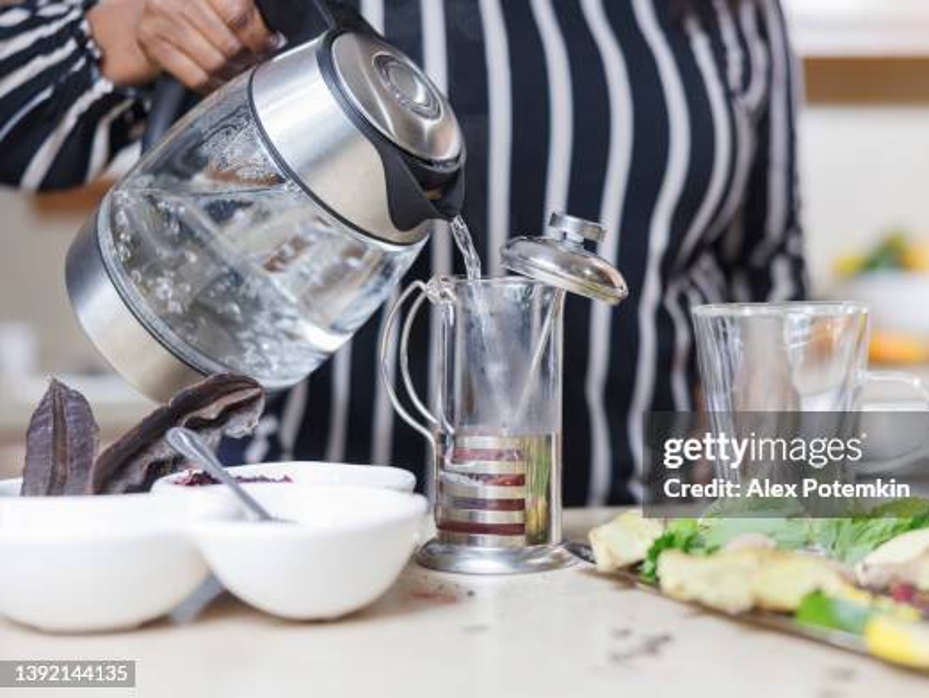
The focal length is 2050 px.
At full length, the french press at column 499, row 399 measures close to 202 millimetres.
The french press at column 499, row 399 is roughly 98 millimetres across.
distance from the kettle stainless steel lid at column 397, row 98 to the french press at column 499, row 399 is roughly 174 millimetres
